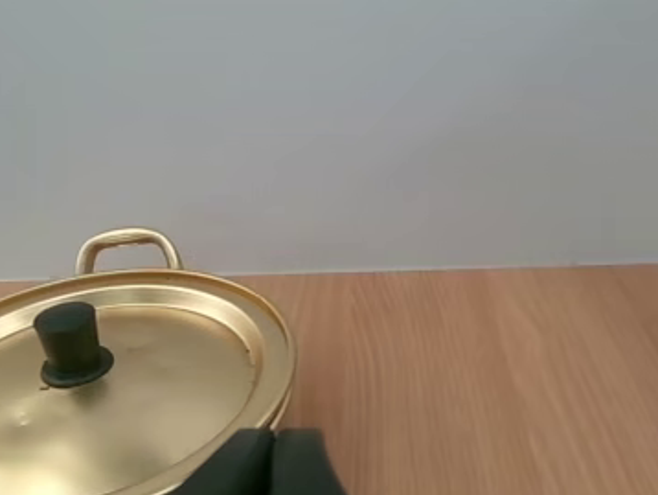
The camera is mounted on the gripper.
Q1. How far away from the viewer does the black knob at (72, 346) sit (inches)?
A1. about 10 in

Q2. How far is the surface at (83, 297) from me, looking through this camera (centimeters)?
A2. about 34 cm

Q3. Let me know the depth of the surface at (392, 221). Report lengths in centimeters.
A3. about 49 cm

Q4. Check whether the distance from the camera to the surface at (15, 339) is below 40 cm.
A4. yes

